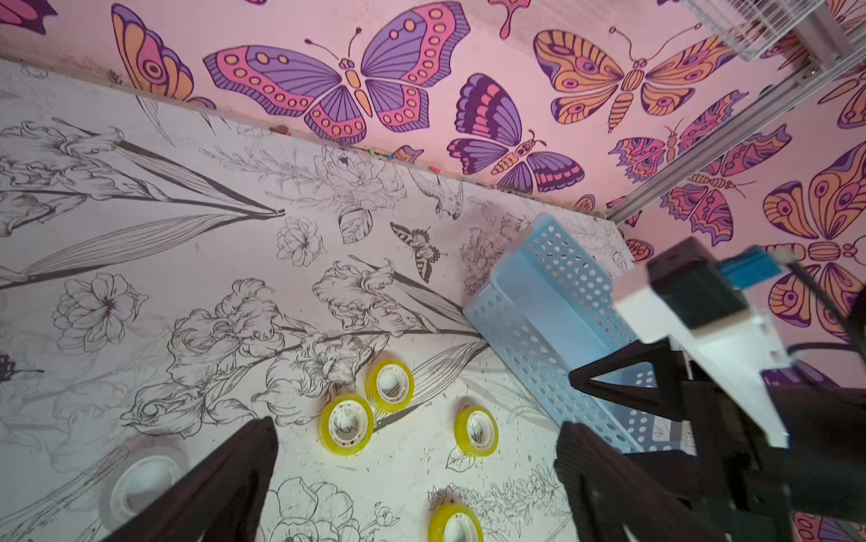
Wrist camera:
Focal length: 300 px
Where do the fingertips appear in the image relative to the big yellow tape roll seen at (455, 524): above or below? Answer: above
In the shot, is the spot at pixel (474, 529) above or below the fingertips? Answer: below
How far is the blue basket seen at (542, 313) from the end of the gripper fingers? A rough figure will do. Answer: 434 millimeters
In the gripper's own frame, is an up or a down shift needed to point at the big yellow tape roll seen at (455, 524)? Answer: down
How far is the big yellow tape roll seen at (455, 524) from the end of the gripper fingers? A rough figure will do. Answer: 262 millimeters
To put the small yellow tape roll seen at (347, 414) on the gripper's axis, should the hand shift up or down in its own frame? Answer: down
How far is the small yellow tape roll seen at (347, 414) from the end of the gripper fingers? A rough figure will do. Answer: 225 millimeters
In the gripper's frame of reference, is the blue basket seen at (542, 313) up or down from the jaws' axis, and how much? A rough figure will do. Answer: 192 millimeters down
